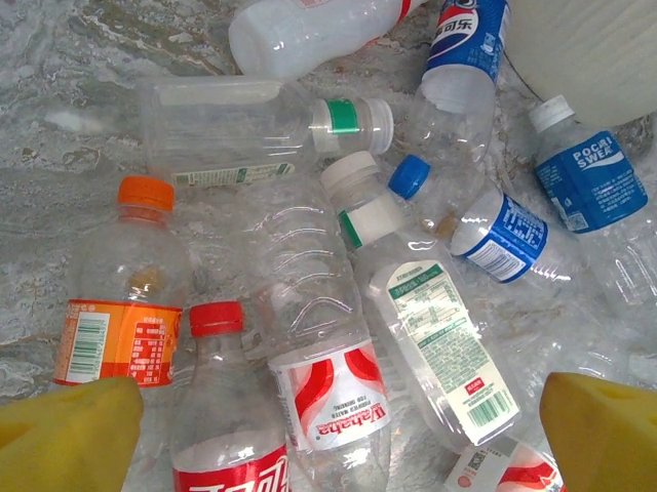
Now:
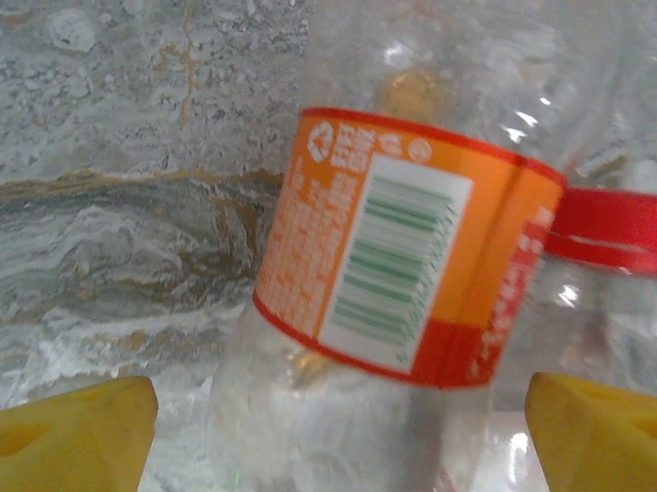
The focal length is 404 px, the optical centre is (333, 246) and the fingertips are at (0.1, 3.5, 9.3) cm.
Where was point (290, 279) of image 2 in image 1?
[59, 362]
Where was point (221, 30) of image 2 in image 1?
[49, 271]
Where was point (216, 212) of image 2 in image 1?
[51, 352]
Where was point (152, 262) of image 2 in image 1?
[17, 384]
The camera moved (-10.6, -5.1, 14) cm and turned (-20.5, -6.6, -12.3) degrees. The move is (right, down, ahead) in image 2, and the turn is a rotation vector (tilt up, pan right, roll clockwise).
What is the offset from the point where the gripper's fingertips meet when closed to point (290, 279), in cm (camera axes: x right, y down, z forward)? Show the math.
Match in image 1: (59, 362)
Lens distortion: small
Corrected for the turn = (59, 362) rotated by (20.5, 6.6, 12.3) degrees = (123, 161)
Disparity in x = 123 − 290 = -167 px
Pixels from centre = 123 − 333 = -210 px
Depth = (focal length × move right − pixels from centre × move ahead) ÷ disparity = (404 × (-10.6) − (-210) × 14) ÷ (-167) = (-4282.4 − (-2940)) ÷ (-167) = -1342.4 ÷ (-167) = 8.0 cm
Right of the camera = (x − centre x) × depth ÷ focal length = (290 − 333) × 8.0 ÷ 404 = -0.9 cm
Down from the camera = (y − centre y) × depth ÷ focal length = (279 − 246) × 8.0 ÷ 404 = 0.7 cm
From the fingertips = (right, down, depth) − fingertips = (-0.9, 0.7, 8.0) − (0.1, 3.5, 9.3) = (-1.0, -2.8, -1.3) cm
Would closing now pinch that exact spot? no
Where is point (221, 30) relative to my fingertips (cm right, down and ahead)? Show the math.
Match in image 1: (49, 271)
Lens distortion: small
Corrected for the turn = (49, 271) rotated by (20.5, 6.6, 12.3) degrees = (114, 70)
Disparity in x = 114 − 221 = -107 px
Pixels from centre = 114 − 333 = -219 px
Depth = (focal length × move right − pixels from centre × move ahead) ÷ disparity = (404 × (-10.6) − (-219) × 14) ÷ (-107) = (-4282.4 − (-3066)) ÷ (-107) = -1216.4 ÷ (-107) = 11.4 cm
Right of the camera = (x − centre x) × depth ÷ focal length = (221 − 333) × 11.4 ÷ 404 = -3.2 cm
Down from the camera = (y − centre y) × depth ÷ focal length = (30 − 246) × 11.4 ÷ 404 = -6.1 cm
From the fingertips = (right, down, depth) − fingertips = (-3.2, -6.1, 11.4) − (0.1, 3.5, 9.3) = (-3.3, -9.6, 2.1) cm
Would closing now pinch that exact spot? no
